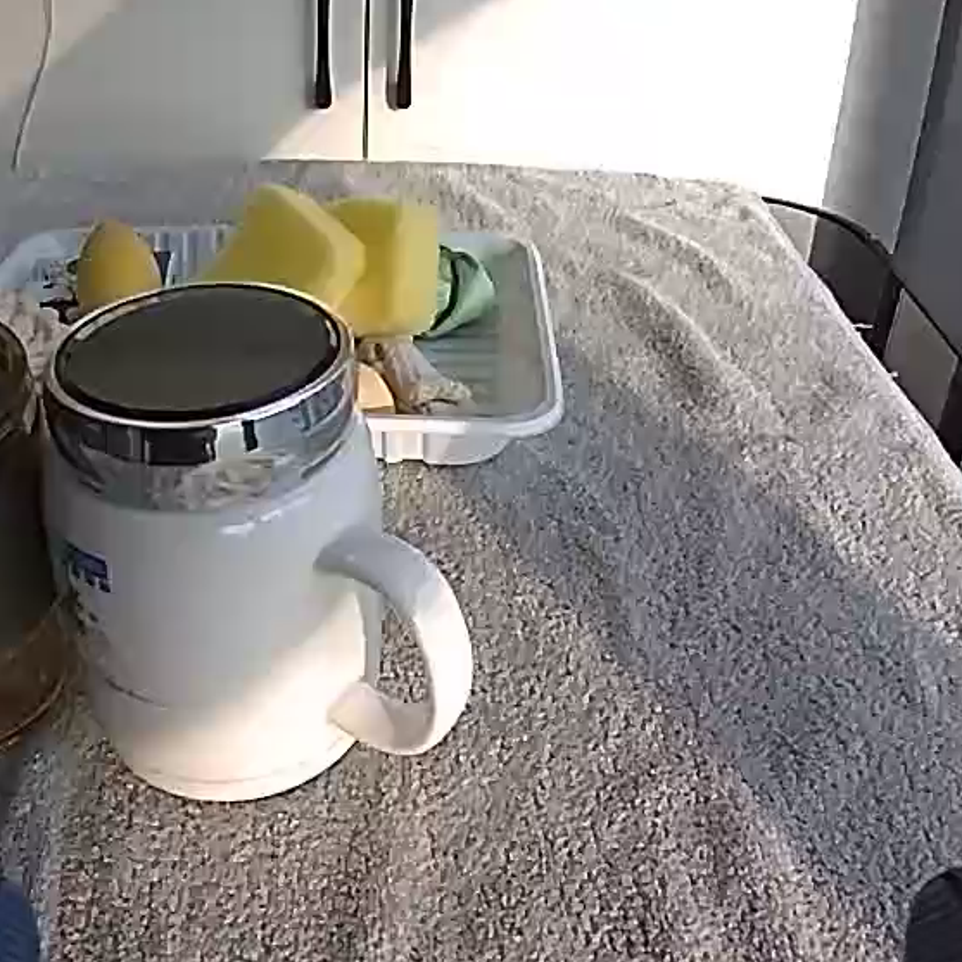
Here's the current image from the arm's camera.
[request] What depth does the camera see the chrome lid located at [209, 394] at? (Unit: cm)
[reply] 23 cm
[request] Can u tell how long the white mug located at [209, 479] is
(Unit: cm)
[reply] 14 cm
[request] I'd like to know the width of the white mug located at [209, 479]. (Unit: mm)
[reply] 79 mm
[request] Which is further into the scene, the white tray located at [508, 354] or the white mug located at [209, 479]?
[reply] The white tray
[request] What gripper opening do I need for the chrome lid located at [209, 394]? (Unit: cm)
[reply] 7 cm
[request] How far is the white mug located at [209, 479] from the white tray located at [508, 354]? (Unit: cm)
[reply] 26 cm
